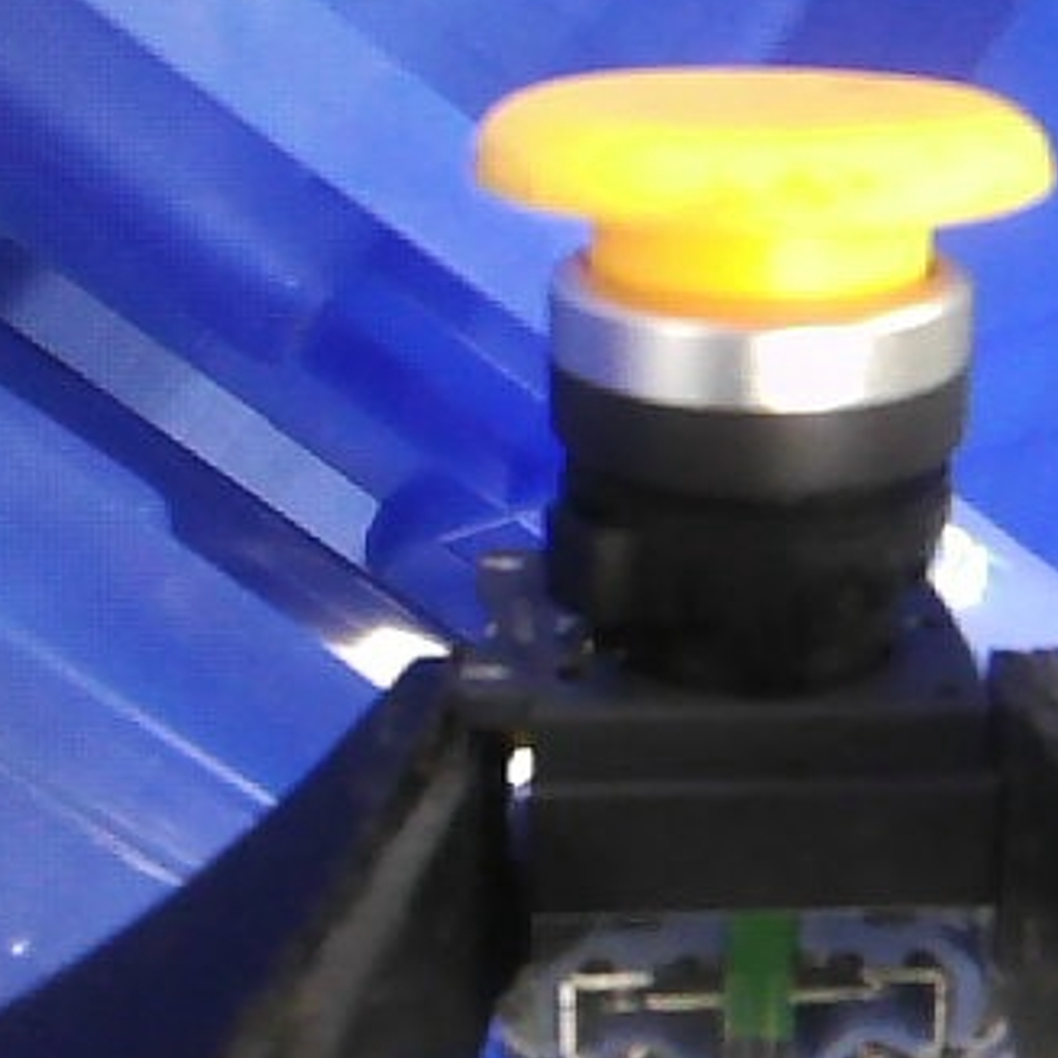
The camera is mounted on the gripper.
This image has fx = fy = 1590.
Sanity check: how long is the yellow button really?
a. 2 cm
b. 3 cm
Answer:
b
